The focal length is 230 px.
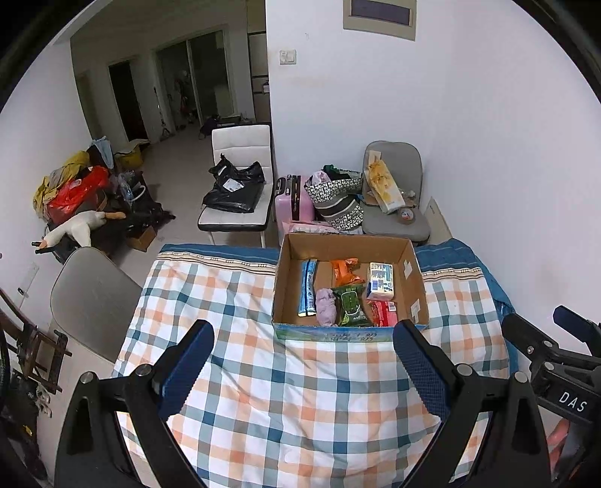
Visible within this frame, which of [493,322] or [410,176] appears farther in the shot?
[410,176]

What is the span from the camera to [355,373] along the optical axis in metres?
0.471

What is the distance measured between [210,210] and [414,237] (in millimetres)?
1235

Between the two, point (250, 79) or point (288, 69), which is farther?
point (250, 79)

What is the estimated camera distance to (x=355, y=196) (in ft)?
4.599

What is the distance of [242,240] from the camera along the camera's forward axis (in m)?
1.792

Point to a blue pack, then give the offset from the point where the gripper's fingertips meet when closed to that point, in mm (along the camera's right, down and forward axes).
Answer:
[307,287], offset (12, 50, 462)

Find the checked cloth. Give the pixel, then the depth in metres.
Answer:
[263, 376], 0.464 metres

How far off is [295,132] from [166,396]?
4.836 feet

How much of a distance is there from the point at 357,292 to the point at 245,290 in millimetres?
299

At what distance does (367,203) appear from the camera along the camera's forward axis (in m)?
1.365

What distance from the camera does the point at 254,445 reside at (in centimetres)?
35.6

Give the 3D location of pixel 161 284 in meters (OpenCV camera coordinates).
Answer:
(-0.443, 0.093, 0.624)

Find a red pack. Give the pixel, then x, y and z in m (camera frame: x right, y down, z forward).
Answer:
[385,313], at (0.202, 0.143, 0.528)

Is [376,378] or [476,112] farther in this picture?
[476,112]

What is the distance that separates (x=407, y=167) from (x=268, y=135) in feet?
2.951

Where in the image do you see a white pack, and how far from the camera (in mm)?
[381,281], 569 mm

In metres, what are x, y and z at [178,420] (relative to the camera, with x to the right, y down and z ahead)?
(-0.284, 0.379, 0.367)

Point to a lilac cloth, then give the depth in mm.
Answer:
(326, 305), 537 mm

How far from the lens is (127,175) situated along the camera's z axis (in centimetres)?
182.4

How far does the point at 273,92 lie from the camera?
42.89 inches

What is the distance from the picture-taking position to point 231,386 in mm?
439

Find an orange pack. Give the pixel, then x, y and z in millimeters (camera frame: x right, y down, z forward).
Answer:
(346, 272), at (114, 47, 596)
